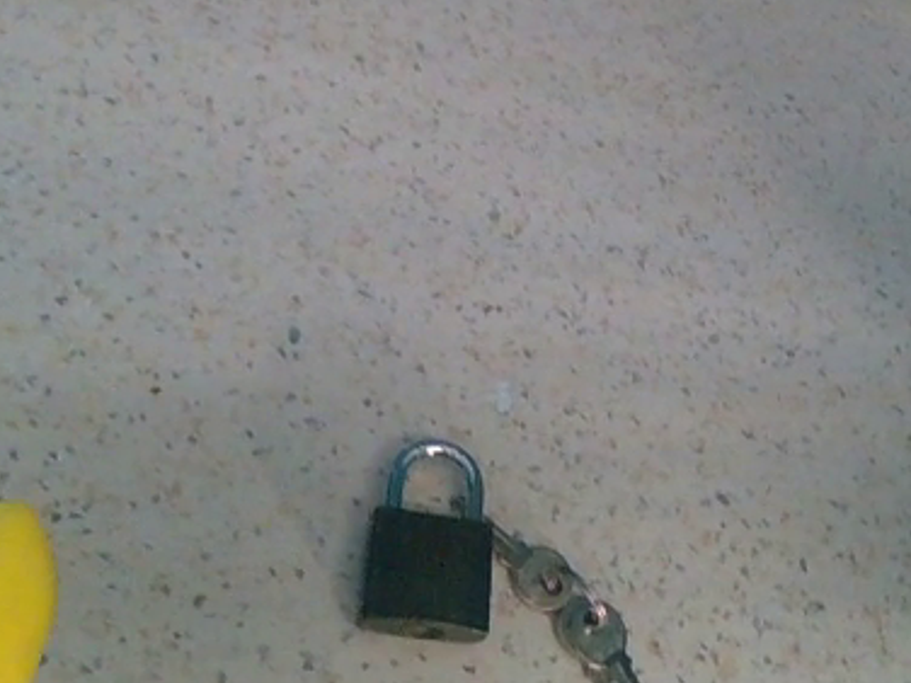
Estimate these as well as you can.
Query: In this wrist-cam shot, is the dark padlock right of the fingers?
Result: no
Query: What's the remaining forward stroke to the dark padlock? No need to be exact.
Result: around 0.10 meters
